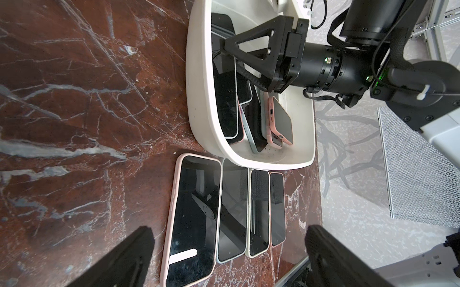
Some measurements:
Straight-line range from the fingertips to the white storage box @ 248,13: 35 centimeters.
I need to move sideways to line up with the pink-cased phone @ 168,236, and the move is 7 centimeters to the left.
In the camera picture, the vertical way to aim at the pink-cased phone @ 168,236 is down.
From where the picture was taken, the pink-cased phone @ 168,236 is about 19 centimeters away.
